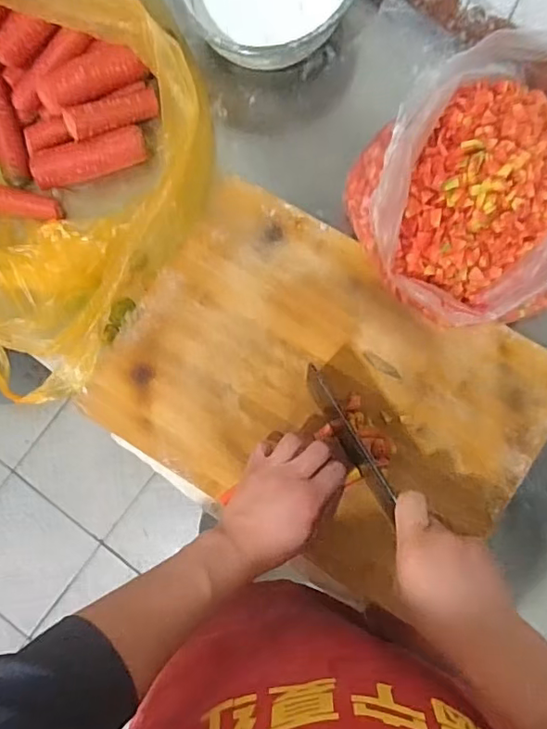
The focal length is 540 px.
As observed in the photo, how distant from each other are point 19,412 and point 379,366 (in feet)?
3.698

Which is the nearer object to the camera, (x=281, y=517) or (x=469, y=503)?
(x=281, y=517)

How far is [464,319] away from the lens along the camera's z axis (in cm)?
51.1

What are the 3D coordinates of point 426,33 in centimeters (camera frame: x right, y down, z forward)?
(16.7, -35.7, 65.6)

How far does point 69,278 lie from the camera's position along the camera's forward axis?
1.908ft

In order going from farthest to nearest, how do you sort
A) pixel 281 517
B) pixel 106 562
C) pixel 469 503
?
pixel 106 562
pixel 469 503
pixel 281 517

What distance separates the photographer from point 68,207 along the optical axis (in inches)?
25.65

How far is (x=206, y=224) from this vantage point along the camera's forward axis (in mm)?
620

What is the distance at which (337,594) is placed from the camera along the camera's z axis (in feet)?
1.746

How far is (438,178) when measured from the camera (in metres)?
0.548

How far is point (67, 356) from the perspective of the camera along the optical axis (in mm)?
578

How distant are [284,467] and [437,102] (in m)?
0.344

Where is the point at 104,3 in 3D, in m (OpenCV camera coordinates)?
(-0.158, -0.327, 0.544)

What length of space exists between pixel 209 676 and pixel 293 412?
0.265 meters

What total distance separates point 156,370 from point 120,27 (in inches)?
12.85

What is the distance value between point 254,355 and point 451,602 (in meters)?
0.312

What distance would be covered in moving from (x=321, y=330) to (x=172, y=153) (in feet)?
0.774

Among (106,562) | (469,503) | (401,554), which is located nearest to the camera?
(401,554)

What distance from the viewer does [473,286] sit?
55.3 cm

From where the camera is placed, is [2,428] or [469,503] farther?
[2,428]

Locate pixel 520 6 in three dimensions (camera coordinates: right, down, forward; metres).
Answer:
(0.249, -0.357, 0.613)

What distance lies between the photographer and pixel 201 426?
565mm

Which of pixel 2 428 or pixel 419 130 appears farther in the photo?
pixel 2 428
